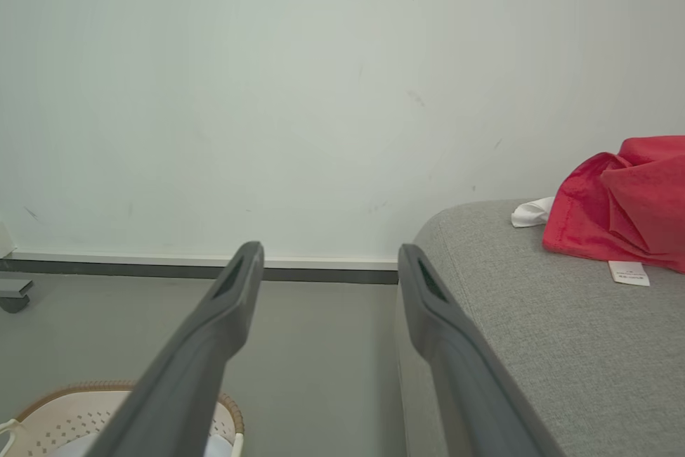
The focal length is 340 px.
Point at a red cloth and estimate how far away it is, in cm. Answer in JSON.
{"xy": [662, 201], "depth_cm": 25.9}
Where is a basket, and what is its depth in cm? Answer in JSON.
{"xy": [69, 415], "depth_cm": 45.5}
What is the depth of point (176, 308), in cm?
79.6
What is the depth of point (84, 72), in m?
0.649
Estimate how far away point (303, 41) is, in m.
0.592
